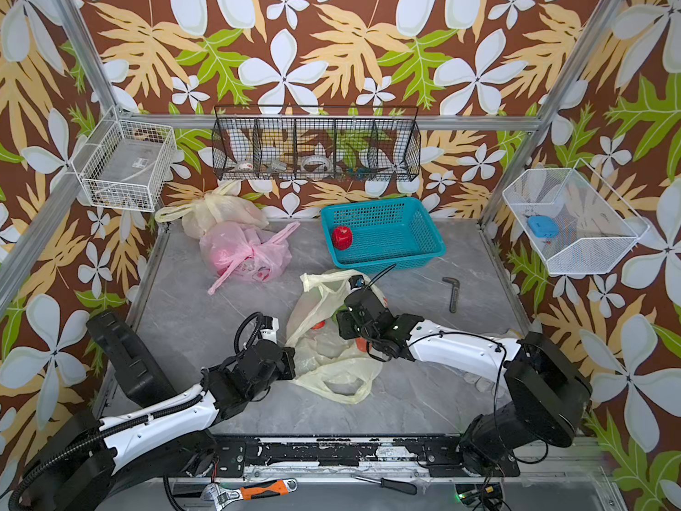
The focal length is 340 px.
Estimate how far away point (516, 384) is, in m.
0.443
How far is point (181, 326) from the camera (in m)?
0.975
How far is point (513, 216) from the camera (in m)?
0.847
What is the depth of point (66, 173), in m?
0.747
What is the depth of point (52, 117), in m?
0.714
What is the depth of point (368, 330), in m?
0.677
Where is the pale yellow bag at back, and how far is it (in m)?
(221, 204), 1.070 m
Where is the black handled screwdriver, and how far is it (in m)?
(406, 486), 0.714 m
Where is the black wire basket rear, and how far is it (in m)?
(258, 142), 0.979 m
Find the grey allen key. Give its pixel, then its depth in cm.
(455, 282), 105.3 cm
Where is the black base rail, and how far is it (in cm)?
(231, 455), 75.7 cm
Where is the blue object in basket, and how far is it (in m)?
(543, 226), 0.849 m
